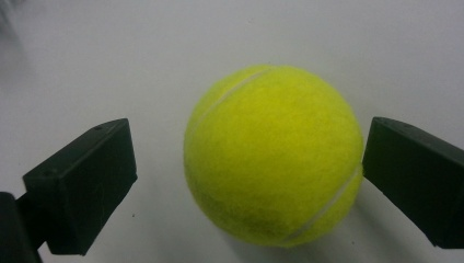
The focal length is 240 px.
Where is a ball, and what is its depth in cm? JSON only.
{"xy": [274, 157], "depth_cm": 6.2}
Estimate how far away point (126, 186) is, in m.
0.08
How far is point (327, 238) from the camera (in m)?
0.11
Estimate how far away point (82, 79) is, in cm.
17.1
